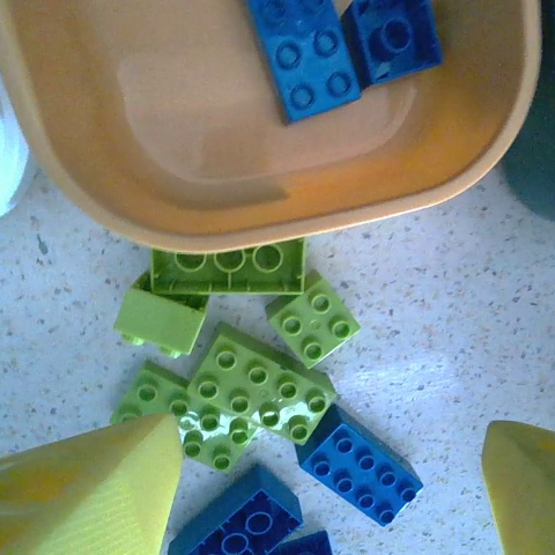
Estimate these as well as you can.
- I'm about to grab the small blue brick @ (343,456). How wide is it? Report lengths in millimetres. Number only.
= 33
- How far from the small blue brick @ (343,456) is the blue lego @ (300,34)? Report lengths in millimetres. Number only.
= 191
- If I'm looking through this camera, how far away is the blue lego @ (300,34)? Report lengths in millimetres. Number only.
= 172
